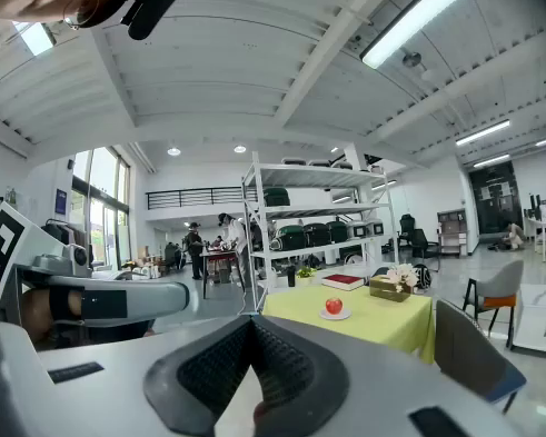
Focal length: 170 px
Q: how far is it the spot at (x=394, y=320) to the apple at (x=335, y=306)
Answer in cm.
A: 26.9cm.
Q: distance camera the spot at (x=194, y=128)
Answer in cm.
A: 189.4cm.
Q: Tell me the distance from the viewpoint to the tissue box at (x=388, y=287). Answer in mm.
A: 775mm.
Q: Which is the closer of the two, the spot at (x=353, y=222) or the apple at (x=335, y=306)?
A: The apple at (x=335, y=306).
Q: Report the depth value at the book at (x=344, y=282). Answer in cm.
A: 107.4cm.
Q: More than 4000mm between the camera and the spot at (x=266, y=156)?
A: Yes.
